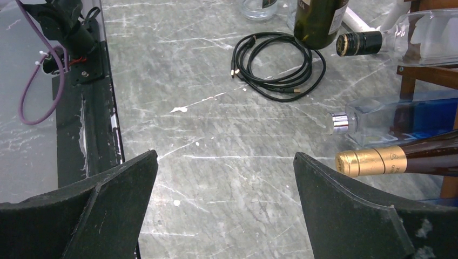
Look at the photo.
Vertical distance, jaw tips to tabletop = 25 centimeters.
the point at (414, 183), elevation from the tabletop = 0 centimeters.
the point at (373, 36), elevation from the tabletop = 16 centimeters.
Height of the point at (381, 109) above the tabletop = 11 centimeters.
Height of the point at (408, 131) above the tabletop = 8 centimeters.
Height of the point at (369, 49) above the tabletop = 15 centimeters.
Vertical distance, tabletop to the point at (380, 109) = 11 centimeters.
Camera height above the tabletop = 39 centimeters.
